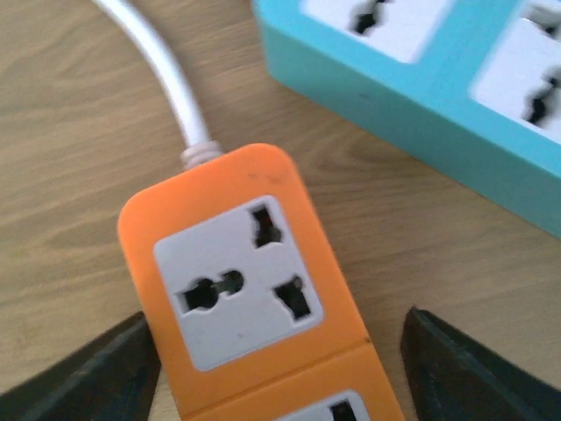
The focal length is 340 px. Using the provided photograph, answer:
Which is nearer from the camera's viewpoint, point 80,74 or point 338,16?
point 338,16

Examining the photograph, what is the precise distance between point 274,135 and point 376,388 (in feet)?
0.270

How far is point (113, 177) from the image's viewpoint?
0.402 feet

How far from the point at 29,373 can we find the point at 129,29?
0.125 metres

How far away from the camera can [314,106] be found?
0.119m

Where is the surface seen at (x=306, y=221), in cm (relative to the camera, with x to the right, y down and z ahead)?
(0.6, 0.2, 8.2)

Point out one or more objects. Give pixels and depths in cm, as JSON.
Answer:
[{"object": "teal power strip", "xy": [421, 96], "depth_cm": 8.6}, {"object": "orange power strip", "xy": [245, 281], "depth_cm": 8.0}]

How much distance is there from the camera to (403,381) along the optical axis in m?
0.105

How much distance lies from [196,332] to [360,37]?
0.276 feet

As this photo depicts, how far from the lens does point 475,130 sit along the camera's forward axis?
8.3 centimetres

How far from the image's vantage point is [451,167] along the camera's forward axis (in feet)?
0.344

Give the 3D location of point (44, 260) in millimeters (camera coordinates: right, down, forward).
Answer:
(-85, 17, 121)

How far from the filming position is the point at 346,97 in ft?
0.340

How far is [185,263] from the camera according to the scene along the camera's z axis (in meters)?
0.082

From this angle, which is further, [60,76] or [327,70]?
[60,76]

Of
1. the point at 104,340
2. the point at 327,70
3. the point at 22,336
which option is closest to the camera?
the point at 104,340

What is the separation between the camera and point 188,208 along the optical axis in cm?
8.4

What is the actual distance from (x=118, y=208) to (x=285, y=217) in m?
0.070
